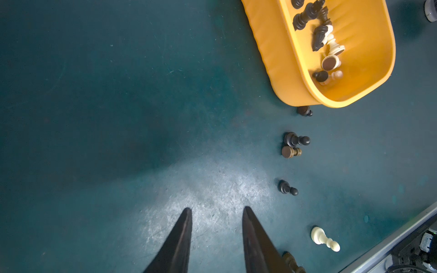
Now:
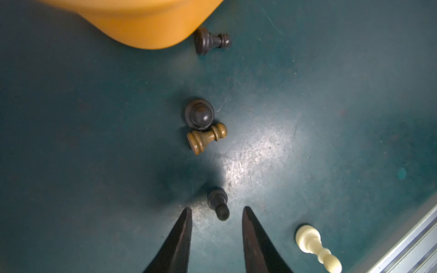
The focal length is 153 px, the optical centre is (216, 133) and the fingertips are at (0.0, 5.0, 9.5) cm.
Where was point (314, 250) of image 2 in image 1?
[323, 240]
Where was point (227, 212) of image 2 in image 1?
[296, 192]
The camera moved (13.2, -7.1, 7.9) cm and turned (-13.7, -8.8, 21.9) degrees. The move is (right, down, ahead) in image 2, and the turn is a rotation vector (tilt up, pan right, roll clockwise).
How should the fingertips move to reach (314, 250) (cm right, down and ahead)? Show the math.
In image 1: (323, 240)
Lens distortion: small
Corrected for the turn = (323, 240) rotated by (13.7, 8.8, -21.9) degrees = (377, 153)
Parallax in y = 153 - 250 = -97 px
Pixels from centre = 153 - 133 = 20 px
Depth = (focal length * move down - pixels from centre * move ahead) / parallax = (153 * (-7.1) - 20 * 7.9) / (-97) = (-1086.3 - 158) / (-97) = -1244.3 / (-97) = 12.8 cm
Right of the camera: about 8.1 cm
Down from the camera: about 9.2 cm
From the fingertips = (right, down, depth) - fingertips = (8.1, 9.2, 12.8) - (0.0, 5.0, 9.5) = (8.1, 4.2, 3.3) cm
Would the fingertips close on that exact spot? no
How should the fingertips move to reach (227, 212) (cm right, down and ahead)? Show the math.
In image 1: (296, 192)
Lens distortion: small
Corrected for the turn = (296, 192) rotated by (13.7, 8.8, -21.9) degrees = (335, 118)
Parallax in x = 335 - 227 = 108 px
Pixels from centre = 335 - 216 = 119 px
Depth = (focal length * move right - pixels from centre * move ahead) / parallax = (153 * 13.2 - 119 * 7.9) / 108 = (2019.6 - 940.1) / 108 = 1079.5 / 108 = 10.0 cm
Right of the camera: about 0.7 cm
Down from the camera: about 4.9 cm
From the fingertips = (right, down, depth) - fingertips = (0.7, 4.9, 10.0) - (0.0, 5.0, 9.5) = (0.7, -0.1, 0.5) cm
Would the fingertips close on that exact spot? maybe
